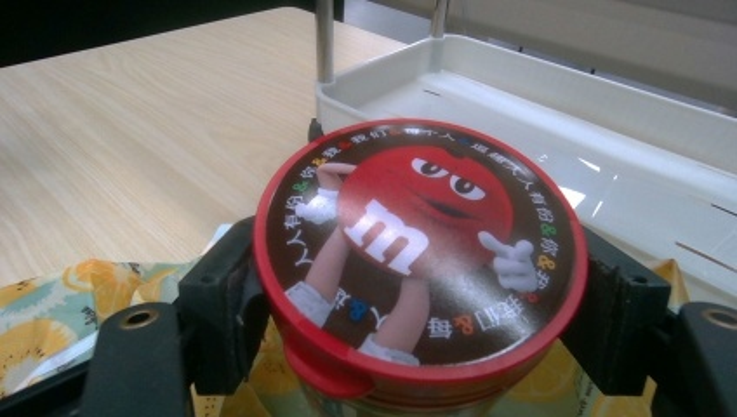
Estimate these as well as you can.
> In this image, is the red-rimmed lid at x=421, y=245 narrower than 4 cm? Write 1 for yes and 0 for no.
0
> Guess how far the red-rimmed lid at x=421, y=245 is from the lens. Give it in cm.
7.3 cm
